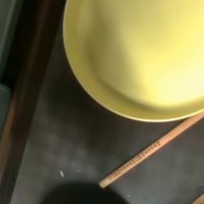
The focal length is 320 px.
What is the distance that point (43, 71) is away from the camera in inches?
13.79

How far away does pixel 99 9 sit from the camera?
0.327 metres

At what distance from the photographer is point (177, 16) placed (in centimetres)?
30.0

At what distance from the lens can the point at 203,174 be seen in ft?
0.926

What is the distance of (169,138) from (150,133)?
0.019 m

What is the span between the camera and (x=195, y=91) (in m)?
0.289

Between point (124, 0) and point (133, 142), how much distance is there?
138 mm

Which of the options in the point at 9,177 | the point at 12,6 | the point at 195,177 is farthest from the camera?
the point at 9,177

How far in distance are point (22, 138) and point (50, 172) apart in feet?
0.163

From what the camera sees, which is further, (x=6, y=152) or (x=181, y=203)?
(x=6, y=152)

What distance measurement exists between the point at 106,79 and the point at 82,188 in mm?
111

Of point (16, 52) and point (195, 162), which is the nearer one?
point (195, 162)

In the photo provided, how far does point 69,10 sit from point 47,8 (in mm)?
40

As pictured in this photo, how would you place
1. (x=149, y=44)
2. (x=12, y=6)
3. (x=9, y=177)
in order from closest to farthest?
(x=149, y=44), (x=12, y=6), (x=9, y=177)

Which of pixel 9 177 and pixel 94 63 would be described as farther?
pixel 9 177

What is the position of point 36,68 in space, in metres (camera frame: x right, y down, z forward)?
(-0.070, -0.036, 0.354)

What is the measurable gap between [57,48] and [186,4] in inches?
5.39

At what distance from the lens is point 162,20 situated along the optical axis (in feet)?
1.001

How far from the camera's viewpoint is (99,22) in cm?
32.7

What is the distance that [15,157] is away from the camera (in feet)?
1.166

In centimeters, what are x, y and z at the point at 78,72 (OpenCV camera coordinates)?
(-2.3, -2.9, 31.7)

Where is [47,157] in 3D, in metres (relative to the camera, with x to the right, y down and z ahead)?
(-0.058, 0.059, 0.341)

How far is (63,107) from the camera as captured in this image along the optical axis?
1.110 feet
